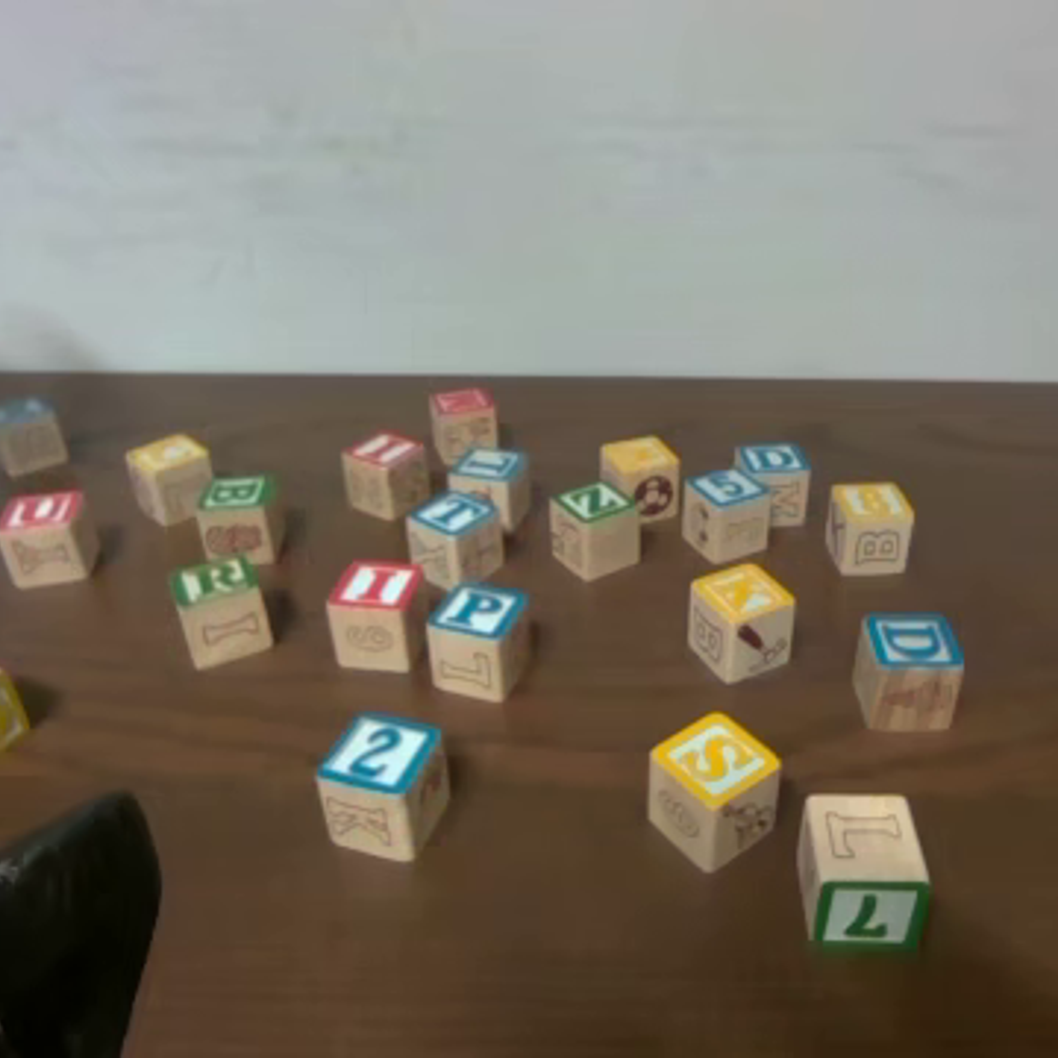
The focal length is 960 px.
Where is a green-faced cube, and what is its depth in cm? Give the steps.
Pixel: (859, 850)
Opposite edges: (864, 797), (864, 950)
Size in the image = 950 - 797 = 153 px
True size: about 4.1 cm
Depth = focal length * true size / size in the image = 960 * 4.1 / 153 = 25.7 cm
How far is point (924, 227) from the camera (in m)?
0.56
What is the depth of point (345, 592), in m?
0.36
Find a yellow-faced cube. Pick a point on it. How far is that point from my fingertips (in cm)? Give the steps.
Where the fingertips would meet: pixel (624, 875), depth: about 9.5 cm
Yellow-faced cube: pixel (709, 765), depth: about 28.1 cm
Forward = object depth - fingertip depth = 28.1 - 9.5 = 18.6 cm
Right of the fingertips: about 2.5 cm
Down from the fingertips: about 3.6 cm
Total distance = sqrt(forward^2 + right^2 + down^2) = sqrt(18.6^2 + 2.5^2 + 3.6^2) = 19.1 cm
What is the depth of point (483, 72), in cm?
52.2
